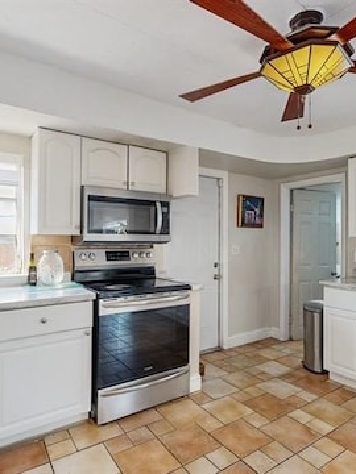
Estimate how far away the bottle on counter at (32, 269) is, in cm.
261.7
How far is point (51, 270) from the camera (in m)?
2.584
